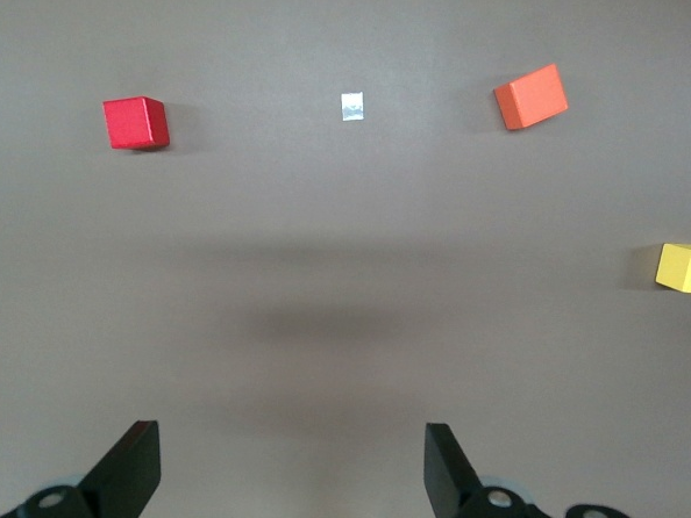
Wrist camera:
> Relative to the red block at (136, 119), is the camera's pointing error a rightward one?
Yes
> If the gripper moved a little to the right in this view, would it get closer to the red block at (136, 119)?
No
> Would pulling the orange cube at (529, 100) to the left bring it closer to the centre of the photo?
Yes
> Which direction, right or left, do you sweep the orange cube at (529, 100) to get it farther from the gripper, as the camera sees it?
Right
